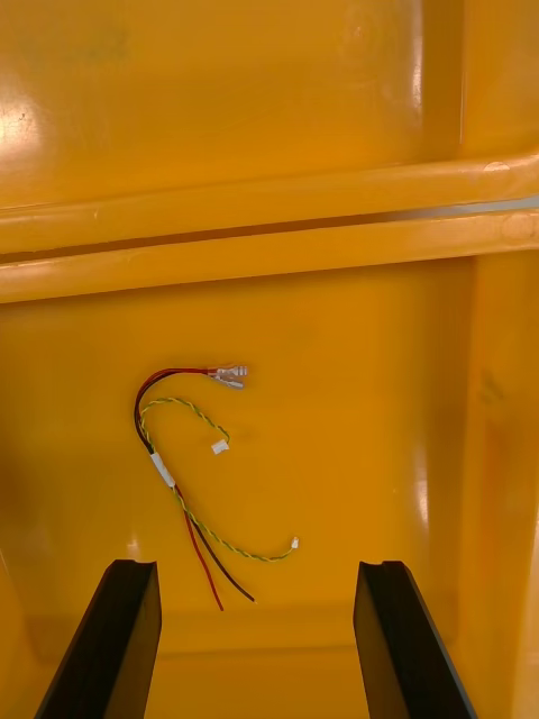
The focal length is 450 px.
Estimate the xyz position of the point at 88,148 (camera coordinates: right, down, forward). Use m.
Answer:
(-0.083, -0.102, 0.213)

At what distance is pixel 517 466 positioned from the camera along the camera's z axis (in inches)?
8.12

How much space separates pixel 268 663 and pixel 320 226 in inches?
11.85

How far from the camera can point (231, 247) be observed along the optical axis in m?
0.159

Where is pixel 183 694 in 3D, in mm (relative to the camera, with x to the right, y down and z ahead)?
(-52, 228, 297)

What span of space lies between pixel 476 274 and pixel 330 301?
7.4 centimetres

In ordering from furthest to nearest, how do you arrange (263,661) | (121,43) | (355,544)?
(263,661)
(355,544)
(121,43)

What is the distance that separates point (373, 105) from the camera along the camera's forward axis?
205 millimetres

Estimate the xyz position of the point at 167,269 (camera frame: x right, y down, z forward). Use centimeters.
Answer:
(-3.4, -3.3, 16.3)

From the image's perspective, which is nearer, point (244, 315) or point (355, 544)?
point (244, 315)

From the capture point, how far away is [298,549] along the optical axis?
285mm

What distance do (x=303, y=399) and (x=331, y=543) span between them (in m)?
0.102

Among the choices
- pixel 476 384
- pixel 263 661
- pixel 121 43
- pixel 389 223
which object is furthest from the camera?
pixel 263 661

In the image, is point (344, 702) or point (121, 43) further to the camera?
point (344, 702)

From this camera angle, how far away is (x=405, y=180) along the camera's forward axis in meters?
0.157

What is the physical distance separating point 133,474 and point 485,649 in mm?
232

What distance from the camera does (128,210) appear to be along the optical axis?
0.161m

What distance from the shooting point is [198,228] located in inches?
6.38

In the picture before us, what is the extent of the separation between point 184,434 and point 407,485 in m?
0.137

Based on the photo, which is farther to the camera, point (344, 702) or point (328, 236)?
point (344, 702)

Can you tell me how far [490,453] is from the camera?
0.745ft

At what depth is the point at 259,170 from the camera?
21.5cm

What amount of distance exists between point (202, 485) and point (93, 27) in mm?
242
